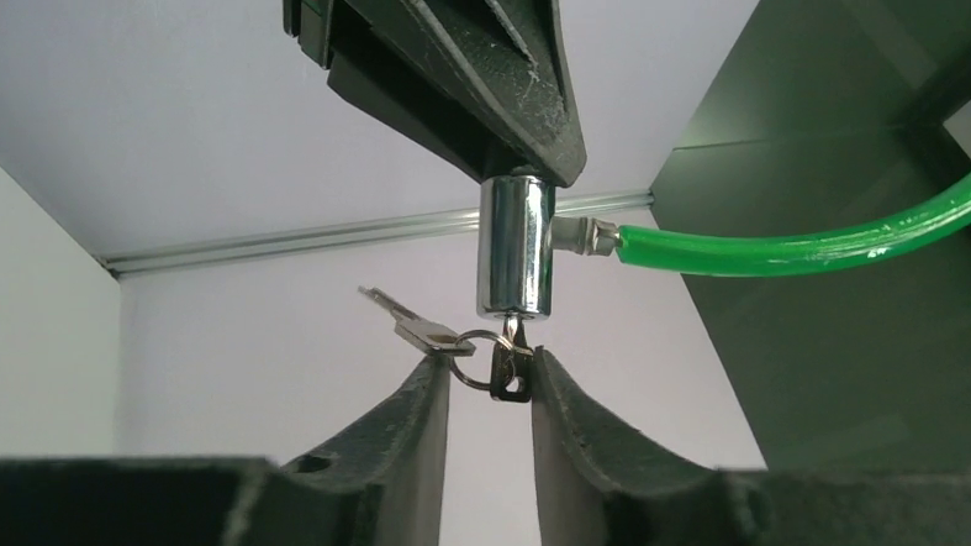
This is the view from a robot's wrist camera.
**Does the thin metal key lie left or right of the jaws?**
left

